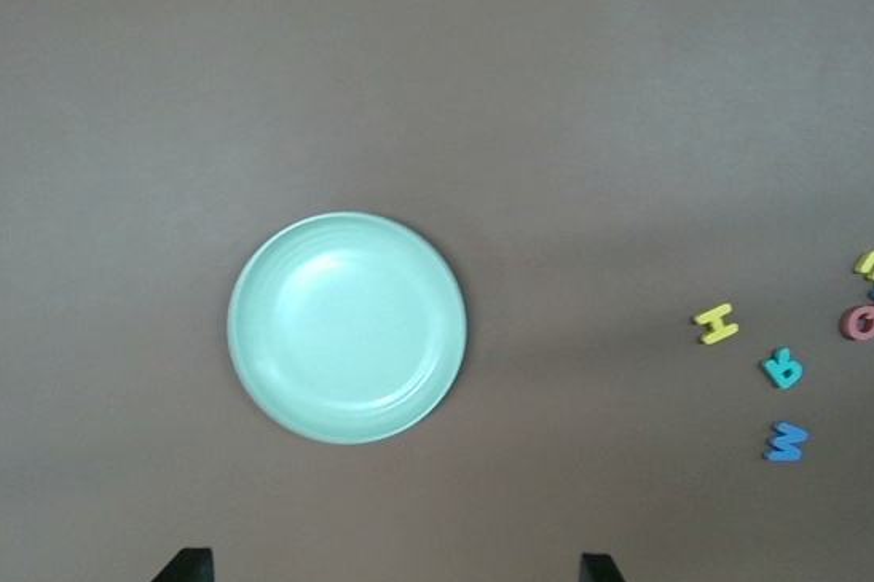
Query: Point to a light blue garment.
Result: not in frame
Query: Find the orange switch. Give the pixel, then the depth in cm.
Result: orange switch not visible
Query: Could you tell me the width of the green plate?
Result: approximately 20 cm
